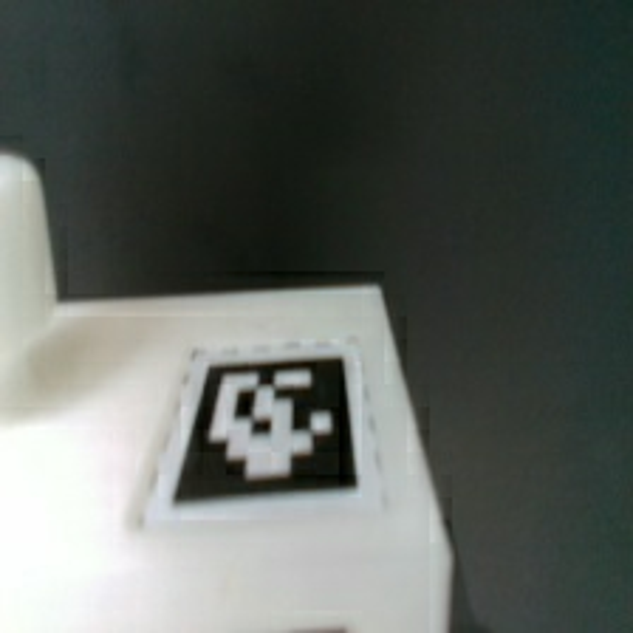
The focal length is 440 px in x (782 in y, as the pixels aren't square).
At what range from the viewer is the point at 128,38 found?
12.2 centimetres

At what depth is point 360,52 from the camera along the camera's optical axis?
0.402ft

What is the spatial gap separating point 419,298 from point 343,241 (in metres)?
0.03

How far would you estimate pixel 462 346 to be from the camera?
0.14m

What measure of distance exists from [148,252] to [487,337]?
104 millimetres

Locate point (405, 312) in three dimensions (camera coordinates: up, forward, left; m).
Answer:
(0.000, 0.137, -0.026)

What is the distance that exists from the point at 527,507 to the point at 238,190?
111mm

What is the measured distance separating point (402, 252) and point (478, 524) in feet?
0.20

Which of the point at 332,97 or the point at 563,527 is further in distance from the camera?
the point at 563,527

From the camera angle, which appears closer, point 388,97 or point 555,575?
point 388,97

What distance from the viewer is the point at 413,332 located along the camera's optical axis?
0.14 meters

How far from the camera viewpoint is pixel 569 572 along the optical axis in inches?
6.16

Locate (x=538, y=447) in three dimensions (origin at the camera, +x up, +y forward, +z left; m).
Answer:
(-0.025, 0.147, -0.071)

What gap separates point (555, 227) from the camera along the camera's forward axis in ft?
0.43

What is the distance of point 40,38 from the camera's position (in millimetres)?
122

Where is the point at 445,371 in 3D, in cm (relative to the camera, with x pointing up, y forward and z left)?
(-1.1, 14.1, -3.9)

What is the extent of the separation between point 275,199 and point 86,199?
5.5 centimetres

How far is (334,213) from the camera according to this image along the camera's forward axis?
5.16 inches

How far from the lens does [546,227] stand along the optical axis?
0.434 feet

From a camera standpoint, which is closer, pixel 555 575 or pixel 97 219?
pixel 97 219

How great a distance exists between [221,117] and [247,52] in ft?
0.04
